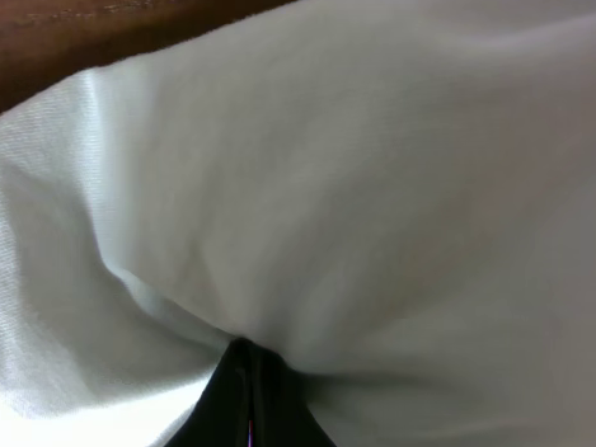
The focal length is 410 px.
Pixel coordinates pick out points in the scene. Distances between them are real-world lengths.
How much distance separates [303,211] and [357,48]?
1.38 inches

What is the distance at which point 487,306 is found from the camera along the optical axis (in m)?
0.099

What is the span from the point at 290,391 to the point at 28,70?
0.087 metres

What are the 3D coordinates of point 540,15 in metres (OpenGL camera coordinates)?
(0.048, 0.042, -0.088)

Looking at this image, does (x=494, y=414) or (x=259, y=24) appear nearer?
(x=259, y=24)

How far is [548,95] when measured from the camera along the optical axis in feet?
0.293

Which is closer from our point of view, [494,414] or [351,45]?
[351,45]

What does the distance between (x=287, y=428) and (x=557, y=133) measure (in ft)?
0.265

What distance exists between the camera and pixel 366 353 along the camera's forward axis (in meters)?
0.098

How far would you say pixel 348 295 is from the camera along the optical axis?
9.4cm

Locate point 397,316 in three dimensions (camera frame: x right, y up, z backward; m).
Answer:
(0.022, -0.021, -0.098)

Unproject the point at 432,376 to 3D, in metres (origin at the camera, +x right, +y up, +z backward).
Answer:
(0.032, -0.036, -0.102)

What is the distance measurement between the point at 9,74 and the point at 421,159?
93mm

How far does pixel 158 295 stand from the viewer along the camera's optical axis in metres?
0.095

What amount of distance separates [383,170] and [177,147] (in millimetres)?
45

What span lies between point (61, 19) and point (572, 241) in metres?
0.121

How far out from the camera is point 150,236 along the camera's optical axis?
92mm

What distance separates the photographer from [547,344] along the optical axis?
10.2 centimetres

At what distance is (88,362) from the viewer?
9.3cm

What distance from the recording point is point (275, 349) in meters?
0.095
